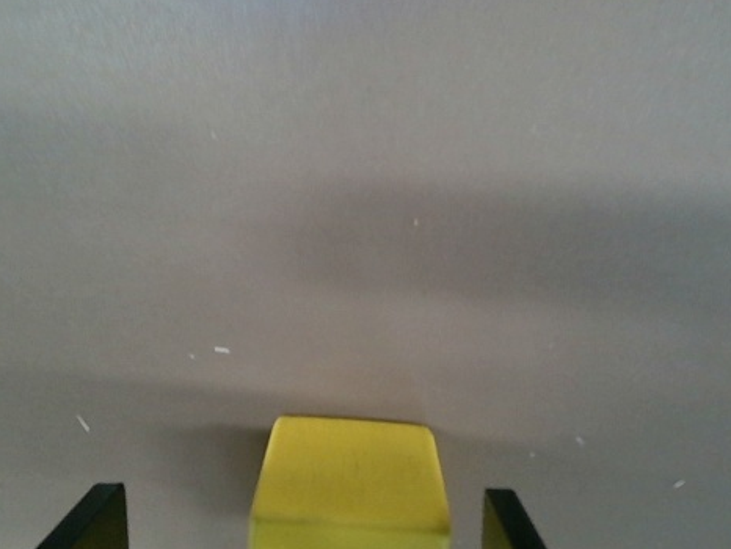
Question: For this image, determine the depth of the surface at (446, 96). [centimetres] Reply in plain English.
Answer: In camera coordinates, the surface at (446, 96) has a depth of 16.1 cm.

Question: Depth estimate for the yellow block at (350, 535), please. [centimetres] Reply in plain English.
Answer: Measured from the camera, the yellow block at (350, 535) is 14.2 cm away.

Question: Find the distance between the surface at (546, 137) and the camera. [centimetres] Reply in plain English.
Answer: The camera sees the surface at (546, 137) at a depth of 16.4 cm.

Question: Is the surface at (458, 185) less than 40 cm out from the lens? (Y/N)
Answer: Y.

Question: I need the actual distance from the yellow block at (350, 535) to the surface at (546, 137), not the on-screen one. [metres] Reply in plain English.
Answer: distance from the yellow block at (350, 535) to the surface at (546, 137) is roughly 0.113 m

